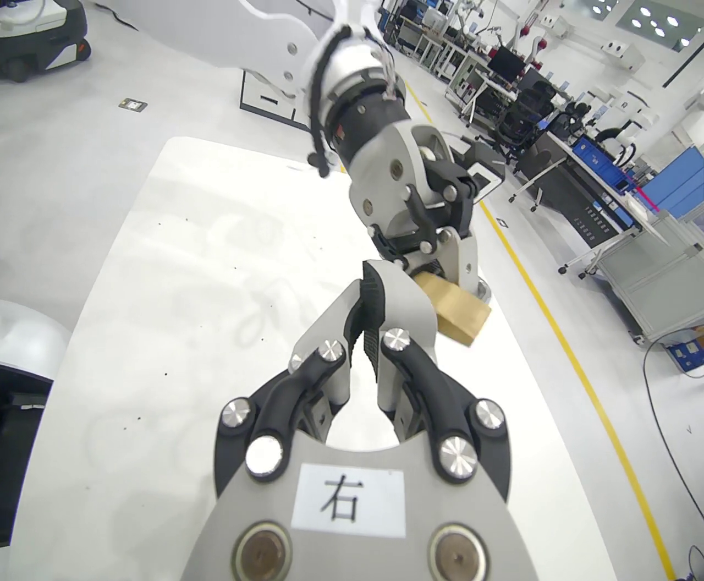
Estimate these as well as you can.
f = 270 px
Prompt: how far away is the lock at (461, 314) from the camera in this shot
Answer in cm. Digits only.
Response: 14.9

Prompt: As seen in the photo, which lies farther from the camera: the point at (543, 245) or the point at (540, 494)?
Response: point at (543, 245)

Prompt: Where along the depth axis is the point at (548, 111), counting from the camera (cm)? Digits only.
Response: 355.3

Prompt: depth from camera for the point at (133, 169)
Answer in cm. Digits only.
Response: 128.0

